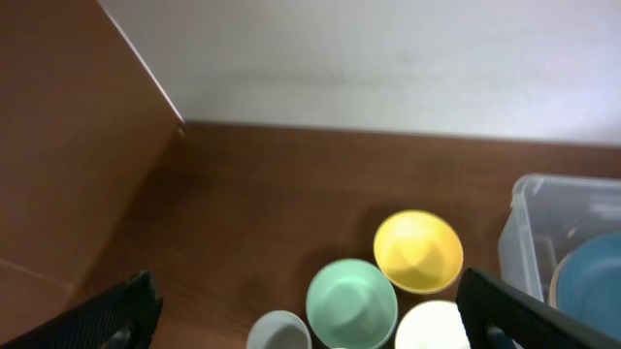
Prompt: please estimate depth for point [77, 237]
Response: ~21.5 inches

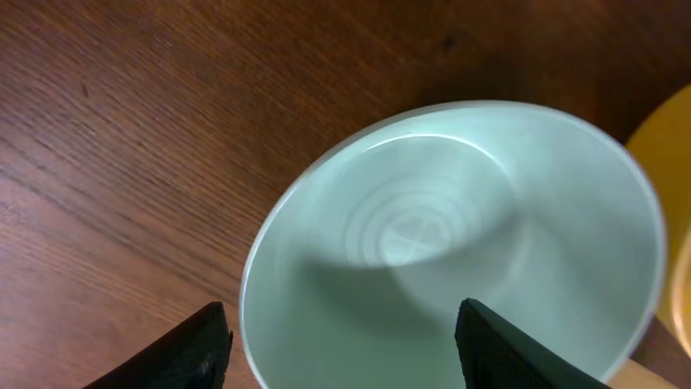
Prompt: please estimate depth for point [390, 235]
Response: ~5.5 inches

